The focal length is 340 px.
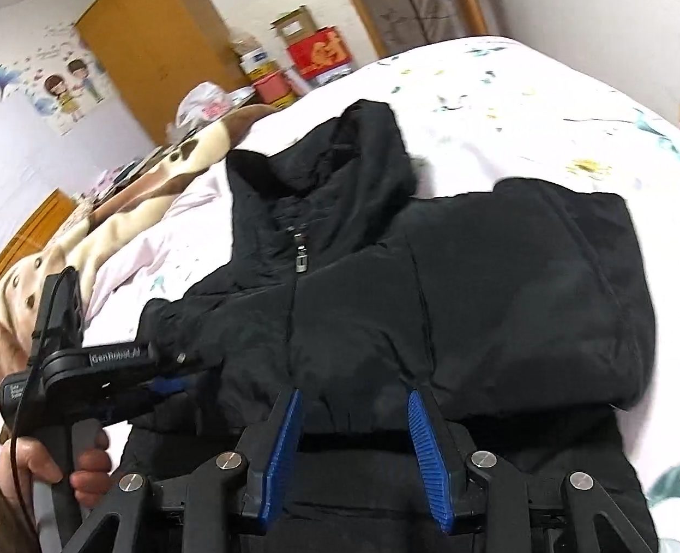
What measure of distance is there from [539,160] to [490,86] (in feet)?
0.885

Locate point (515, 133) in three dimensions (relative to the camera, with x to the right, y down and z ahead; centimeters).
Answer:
(21.0, -18.1, 34.2)

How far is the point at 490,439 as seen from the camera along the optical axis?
0.147 metres

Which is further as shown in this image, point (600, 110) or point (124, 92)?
point (124, 92)

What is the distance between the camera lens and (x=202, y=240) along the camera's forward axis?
1.927ft

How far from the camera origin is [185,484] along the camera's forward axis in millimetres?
66

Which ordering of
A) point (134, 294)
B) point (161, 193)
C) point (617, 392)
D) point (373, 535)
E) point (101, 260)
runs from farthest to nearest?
point (161, 193), point (101, 260), point (134, 294), point (373, 535), point (617, 392)

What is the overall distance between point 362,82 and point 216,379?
91.6 cm

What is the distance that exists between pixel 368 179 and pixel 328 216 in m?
0.059

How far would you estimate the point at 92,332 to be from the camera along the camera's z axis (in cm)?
62.8

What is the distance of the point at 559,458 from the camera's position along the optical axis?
0.127 metres

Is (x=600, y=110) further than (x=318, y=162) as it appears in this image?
No

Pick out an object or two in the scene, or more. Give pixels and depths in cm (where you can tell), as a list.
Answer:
- pink floral bedspread [547,110]: 33.6 cm
- black hooded jacket [492,295]

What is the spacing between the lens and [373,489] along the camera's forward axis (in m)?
0.167

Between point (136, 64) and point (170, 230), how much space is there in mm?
1930

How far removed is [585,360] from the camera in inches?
4.73

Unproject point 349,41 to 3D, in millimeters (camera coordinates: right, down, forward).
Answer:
(50, -1762, 2043)

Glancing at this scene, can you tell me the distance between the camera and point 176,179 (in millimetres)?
876
